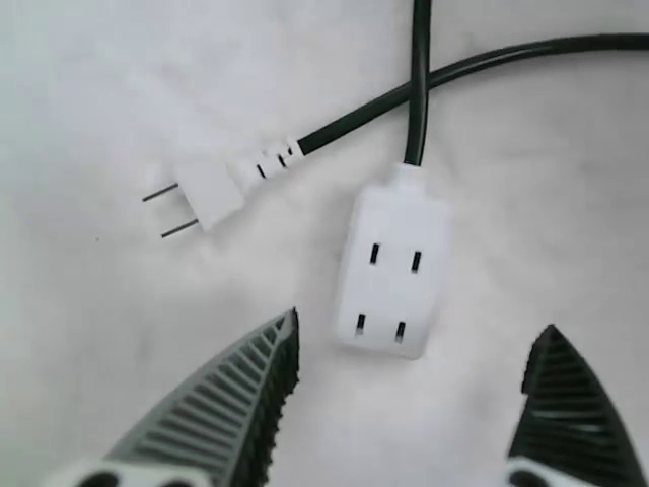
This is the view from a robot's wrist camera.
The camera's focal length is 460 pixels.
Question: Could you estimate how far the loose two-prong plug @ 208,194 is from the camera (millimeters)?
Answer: ~152 millimeters

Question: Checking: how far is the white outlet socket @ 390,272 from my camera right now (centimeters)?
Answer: ~14.1 centimeters

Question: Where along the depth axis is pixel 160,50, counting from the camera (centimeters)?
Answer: ~14.9 centimeters

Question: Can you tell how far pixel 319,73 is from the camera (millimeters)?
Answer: ~145 millimeters

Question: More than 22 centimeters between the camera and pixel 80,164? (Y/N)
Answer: N

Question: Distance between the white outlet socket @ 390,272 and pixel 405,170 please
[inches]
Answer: ~1.2 inches

